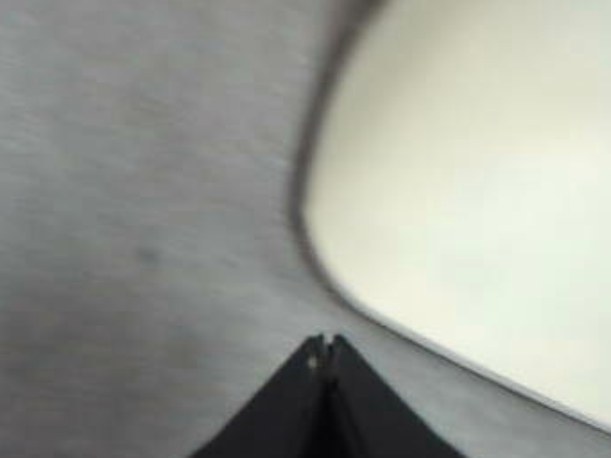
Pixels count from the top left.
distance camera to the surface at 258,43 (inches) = 13.6
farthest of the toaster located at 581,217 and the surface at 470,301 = surface at 470,301
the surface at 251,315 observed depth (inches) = 11.3
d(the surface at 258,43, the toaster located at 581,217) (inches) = 7.2
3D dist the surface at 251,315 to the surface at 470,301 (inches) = 3.1
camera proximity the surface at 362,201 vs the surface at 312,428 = surface at 312,428
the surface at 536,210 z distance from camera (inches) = 8.2
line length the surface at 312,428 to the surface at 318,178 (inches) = 7.3
